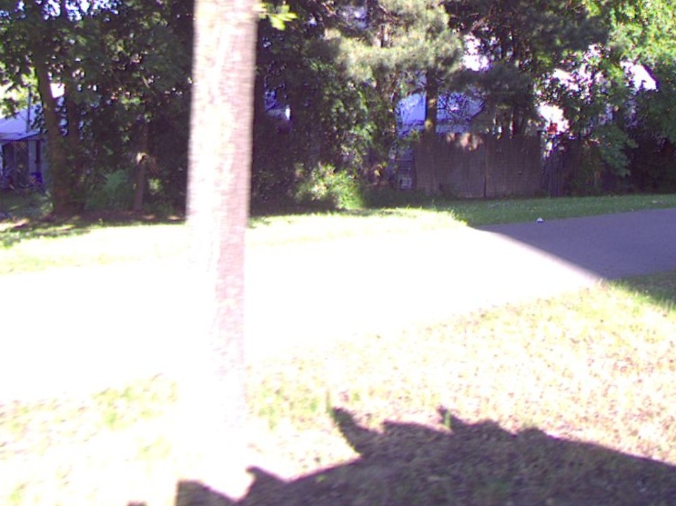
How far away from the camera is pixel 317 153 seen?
70.9ft

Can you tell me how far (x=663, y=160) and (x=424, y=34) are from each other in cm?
1729

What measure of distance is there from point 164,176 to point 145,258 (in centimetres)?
1121

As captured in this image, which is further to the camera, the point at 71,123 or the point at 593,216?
the point at 71,123

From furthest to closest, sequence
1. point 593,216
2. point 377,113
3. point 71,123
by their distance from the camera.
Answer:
point 377,113
point 71,123
point 593,216

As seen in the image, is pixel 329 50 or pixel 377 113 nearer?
pixel 329 50

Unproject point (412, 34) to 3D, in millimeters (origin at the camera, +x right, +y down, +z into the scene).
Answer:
(1466, -4108, 17603)

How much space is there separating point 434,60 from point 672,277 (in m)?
9.70

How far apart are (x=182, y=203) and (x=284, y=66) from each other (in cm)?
365

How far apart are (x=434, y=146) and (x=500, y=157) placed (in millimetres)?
3068

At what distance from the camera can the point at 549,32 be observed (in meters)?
20.7

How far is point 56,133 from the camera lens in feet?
53.2

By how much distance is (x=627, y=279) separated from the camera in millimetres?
8665

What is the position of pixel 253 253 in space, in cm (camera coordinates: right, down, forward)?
(-84, 0, 890)

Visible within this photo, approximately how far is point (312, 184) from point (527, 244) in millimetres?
11058

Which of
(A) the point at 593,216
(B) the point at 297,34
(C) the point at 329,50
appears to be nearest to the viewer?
(A) the point at 593,216

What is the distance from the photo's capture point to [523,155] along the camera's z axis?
90.5 feet

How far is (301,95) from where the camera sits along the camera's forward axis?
18.5 meters

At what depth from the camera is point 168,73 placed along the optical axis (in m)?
13.3

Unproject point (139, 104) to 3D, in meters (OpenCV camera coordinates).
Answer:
(-4.13, -2.94, 18.32)

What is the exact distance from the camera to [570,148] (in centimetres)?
2960

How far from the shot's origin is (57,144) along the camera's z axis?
15.9 m

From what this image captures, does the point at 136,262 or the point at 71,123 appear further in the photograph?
the point at 71,123
